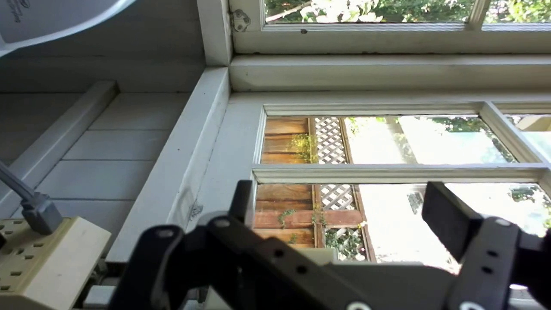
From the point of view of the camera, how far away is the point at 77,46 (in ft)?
1.951

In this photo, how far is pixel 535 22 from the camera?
0.603 meters

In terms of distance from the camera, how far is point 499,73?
583 mm

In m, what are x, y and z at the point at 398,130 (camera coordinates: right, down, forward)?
(0.218, -0.044, 0.560)

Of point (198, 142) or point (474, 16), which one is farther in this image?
point (474, 16)

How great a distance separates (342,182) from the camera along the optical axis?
453 mm

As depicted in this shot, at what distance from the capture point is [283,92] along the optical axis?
63.1 centimetres

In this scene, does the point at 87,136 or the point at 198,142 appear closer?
the point at 198,142

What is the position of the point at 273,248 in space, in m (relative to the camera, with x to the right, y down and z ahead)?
(0.000, 0.028, 0.093)

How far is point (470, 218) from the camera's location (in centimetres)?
12.5

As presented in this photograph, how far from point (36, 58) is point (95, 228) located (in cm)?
48.8

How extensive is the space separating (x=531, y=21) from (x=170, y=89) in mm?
715

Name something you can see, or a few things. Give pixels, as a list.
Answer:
- window (387, 173)
- plate (318, 255)

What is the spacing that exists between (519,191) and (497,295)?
46.3cm

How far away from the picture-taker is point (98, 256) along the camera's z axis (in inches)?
11.68

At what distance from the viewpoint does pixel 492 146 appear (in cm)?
51.0

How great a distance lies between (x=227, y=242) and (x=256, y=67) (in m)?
0.539

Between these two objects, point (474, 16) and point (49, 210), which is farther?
point (474, 16)
